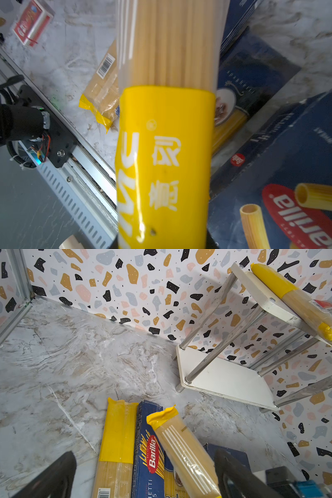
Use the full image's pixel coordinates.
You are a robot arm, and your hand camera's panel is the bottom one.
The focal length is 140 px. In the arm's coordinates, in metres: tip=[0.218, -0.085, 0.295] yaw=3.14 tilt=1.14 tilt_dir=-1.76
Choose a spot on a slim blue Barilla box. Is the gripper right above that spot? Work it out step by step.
Slim blue Barilla box: at (149, 455)
Going straight down, the gripper lands at: (100, 479)
Gap right in the image ~ 0.106 m
Gap up in the image ~ 0.043 m
Image right, in the arm's axes = (cos(yaw), sin(yaw)) = (cos(3.14), sin(3.14)) = (-1.000, 0.002)
Image up, in the arm's axes = (-sin(yaw), cos(yaw)) = (-0.002, -1.000)
Move = gap right * image right + gap up * image up = 0.106 * (-1.000, 0.002) + 0.043 * (-0.002, -1.000) = (-0.106, -0.043) m
Target = tip + move = (0.218, -0.085) + (-0.106, -0.043) = (0.112, -0.128) m
Length of the move = sqrt((-0.106)**2 + (-0.043)**2) = 0.114 m
Lined up (within 0.02 m)? 0.114 >= 0.02, so no
